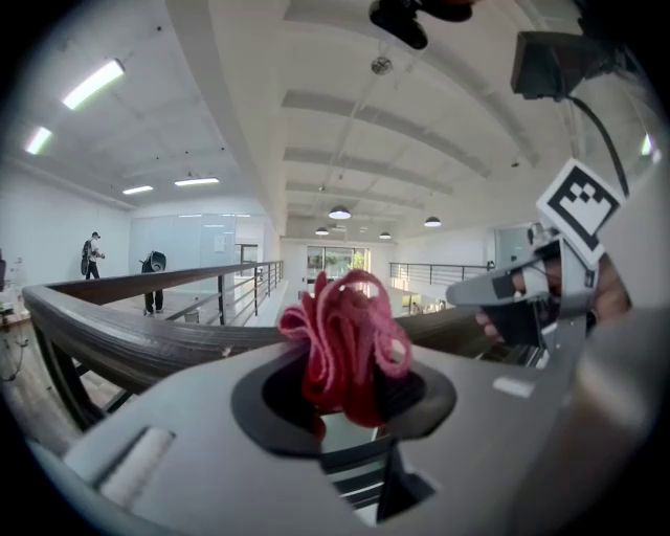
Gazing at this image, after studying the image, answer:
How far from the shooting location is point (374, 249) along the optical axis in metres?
7.255

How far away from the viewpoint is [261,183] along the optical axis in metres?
1.923

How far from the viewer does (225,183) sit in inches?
152.95

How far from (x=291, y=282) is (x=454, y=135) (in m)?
7.439

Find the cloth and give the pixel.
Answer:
(352,343)

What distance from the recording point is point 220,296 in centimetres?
112.6

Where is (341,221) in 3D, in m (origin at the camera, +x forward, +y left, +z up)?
(6.919, -0.241, 1.747)

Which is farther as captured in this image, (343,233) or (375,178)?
(343,233)

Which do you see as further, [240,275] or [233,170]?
[240,275]

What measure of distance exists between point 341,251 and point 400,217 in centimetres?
326.8

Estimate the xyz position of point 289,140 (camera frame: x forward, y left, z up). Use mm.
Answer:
(2927, 1044, 2663)

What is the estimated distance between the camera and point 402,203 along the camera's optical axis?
5602 millimetres

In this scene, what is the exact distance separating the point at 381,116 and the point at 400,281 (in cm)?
662.8

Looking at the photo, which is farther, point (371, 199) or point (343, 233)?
point (343, 233)

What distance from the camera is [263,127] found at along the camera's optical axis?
147.3 cm

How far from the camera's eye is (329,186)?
489.3 cm

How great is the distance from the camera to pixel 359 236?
699.0 cm

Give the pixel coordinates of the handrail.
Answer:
[125, 337]

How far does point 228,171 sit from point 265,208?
221.1cm
